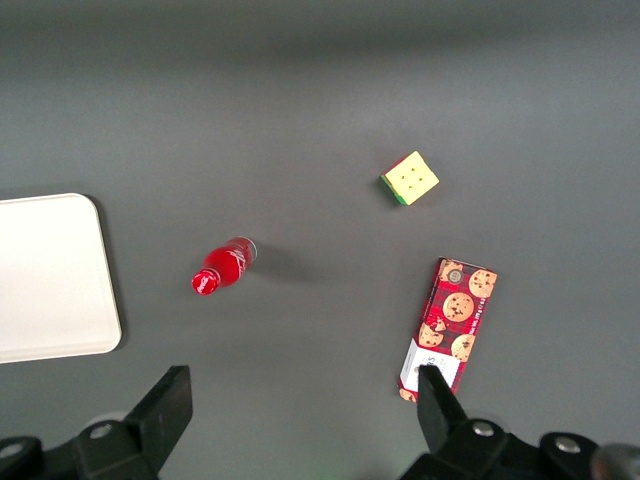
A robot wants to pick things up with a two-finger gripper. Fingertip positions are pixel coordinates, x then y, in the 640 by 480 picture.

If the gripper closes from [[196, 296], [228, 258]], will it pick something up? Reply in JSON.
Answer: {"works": true}

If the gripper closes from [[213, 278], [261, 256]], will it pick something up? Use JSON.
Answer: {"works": false, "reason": "finger_hits_object"}

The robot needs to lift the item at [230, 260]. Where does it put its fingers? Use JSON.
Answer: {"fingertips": [[205, 249], [210, 305]]}

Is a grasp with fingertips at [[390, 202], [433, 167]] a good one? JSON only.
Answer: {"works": true}

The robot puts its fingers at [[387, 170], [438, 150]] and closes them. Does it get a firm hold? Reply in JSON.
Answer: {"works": false, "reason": "finger_hits_object"}

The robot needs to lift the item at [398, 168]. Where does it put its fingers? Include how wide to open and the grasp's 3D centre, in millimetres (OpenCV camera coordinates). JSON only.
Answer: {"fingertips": [[386, 194], [427, 162]], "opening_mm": 78, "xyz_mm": [124, -93, 581]}

